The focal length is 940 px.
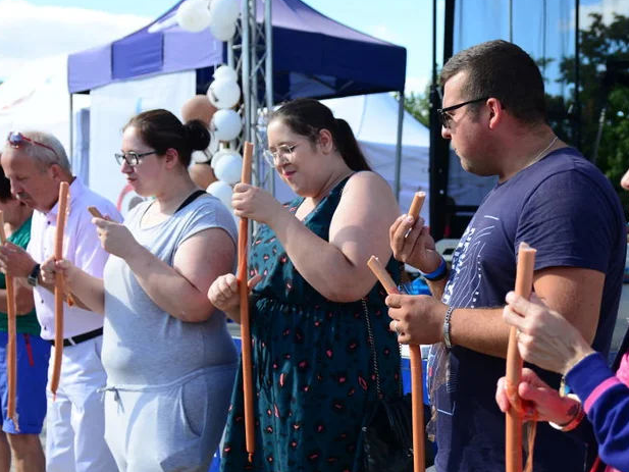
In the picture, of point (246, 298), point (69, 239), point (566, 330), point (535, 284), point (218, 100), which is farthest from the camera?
point (218, 100)

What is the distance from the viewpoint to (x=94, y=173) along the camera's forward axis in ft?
32.9

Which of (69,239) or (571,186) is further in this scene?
(69,239)

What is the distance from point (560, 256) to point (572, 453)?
436 mm

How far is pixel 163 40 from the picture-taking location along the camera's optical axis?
8.90m

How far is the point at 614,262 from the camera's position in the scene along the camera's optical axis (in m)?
1.98

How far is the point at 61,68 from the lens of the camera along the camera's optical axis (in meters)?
12.5

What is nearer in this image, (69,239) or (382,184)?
(382,184)

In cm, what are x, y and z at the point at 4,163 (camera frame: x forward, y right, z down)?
(381, -122, -28)

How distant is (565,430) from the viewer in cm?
153

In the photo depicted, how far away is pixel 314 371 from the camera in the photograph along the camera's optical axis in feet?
8.45

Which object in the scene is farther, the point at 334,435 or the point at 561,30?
the point at 561,30

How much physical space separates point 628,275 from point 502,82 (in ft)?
28.7

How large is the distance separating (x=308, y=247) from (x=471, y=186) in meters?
6.43

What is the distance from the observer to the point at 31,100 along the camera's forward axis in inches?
481

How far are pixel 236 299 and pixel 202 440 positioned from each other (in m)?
0.56

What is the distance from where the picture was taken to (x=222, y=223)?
302 centimetres

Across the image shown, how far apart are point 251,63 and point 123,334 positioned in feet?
17.7

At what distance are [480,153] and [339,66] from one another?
7.25 metres

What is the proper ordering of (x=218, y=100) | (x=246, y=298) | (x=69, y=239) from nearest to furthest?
(x=246, y=298) < (x=69, y=239) < (x=218, y=100)

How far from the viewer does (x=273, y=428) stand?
2658 mm

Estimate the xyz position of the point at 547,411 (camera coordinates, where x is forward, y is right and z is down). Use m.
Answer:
(1.51, 0.38, 0.29)

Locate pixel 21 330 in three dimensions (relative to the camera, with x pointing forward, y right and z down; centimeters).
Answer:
(427, -131, 43)
